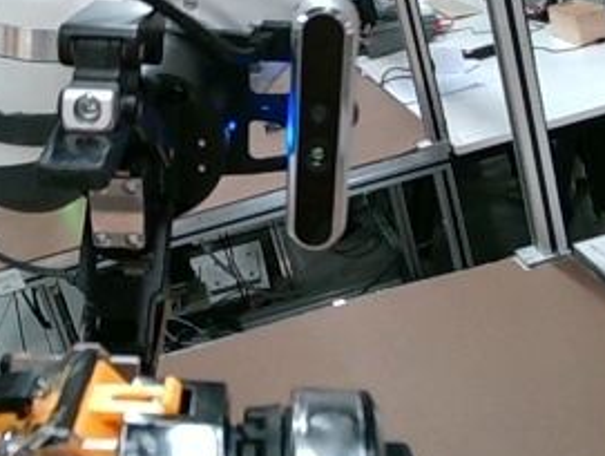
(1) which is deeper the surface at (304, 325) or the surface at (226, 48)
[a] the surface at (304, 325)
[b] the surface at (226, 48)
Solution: [a] the surface at (304, 325)
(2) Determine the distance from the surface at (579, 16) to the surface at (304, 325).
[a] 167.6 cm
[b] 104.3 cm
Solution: [a] 167.6 cm
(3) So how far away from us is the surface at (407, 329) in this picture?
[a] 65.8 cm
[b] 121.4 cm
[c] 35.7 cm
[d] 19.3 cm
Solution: [b] 121.4 cm
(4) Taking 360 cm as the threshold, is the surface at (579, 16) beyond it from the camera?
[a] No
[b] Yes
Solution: [a] No
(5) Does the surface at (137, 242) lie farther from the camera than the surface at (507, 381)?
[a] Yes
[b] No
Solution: [b] No
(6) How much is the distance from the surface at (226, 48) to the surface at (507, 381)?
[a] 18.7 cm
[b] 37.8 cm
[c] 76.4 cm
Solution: [c] 76.4 cm
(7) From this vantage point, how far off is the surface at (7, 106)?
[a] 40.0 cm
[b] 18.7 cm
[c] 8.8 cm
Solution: [a] 40.0 cm
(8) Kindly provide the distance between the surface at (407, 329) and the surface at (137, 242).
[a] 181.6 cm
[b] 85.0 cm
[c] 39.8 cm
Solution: [b] 85.0 cm
